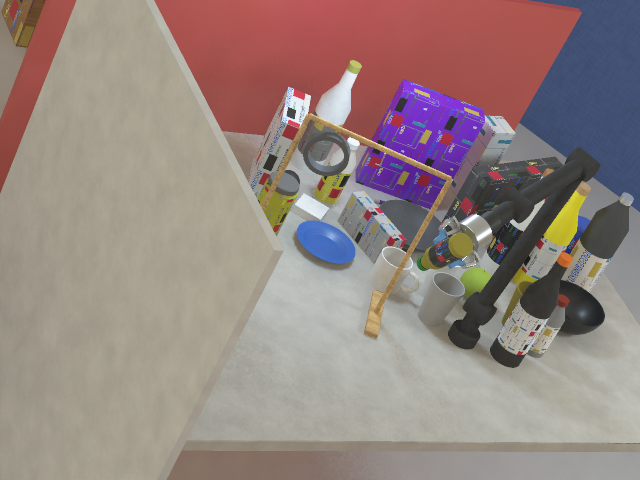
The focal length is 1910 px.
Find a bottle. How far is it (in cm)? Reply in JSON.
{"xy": [553, 239], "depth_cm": 445.1}
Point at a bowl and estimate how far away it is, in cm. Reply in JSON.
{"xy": [411, 222], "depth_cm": 454.9}
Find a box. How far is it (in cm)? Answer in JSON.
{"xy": [421, 138], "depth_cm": 452.6}
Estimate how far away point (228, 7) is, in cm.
445.6
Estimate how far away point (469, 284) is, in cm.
436.9
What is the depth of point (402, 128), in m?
4.510
